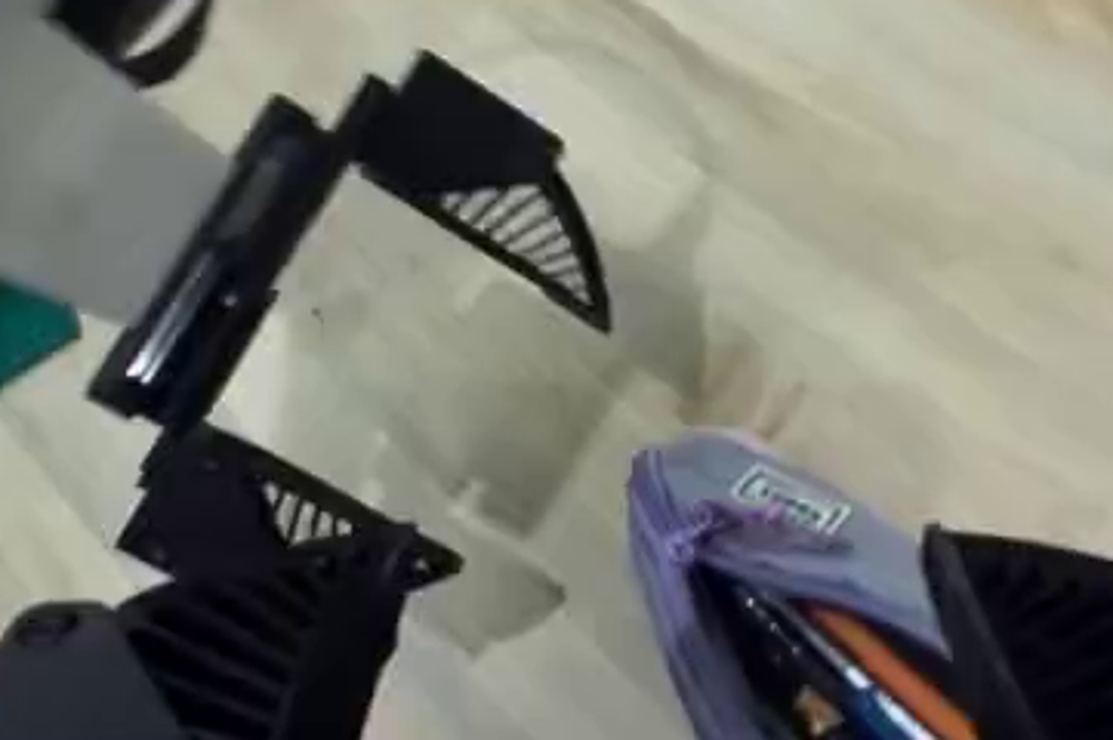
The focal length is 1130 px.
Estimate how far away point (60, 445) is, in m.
0.57
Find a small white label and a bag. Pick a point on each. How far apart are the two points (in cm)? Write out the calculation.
Small white label: at (812, 510), depth: about 39.0 cm
Bag: at (738, 522), depth: about 36.5 cm
Gap in the image plane: about 2.8 cm
Depth gap = 39.0 - 36.5 = 2.5 cm
Total distance = sqrt(gap in the image plane^2 + depth gap^2) = sqrt(2.8^2 + 2.5^2) = 3.8 cm
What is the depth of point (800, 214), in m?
0.48
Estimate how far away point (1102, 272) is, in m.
0.44
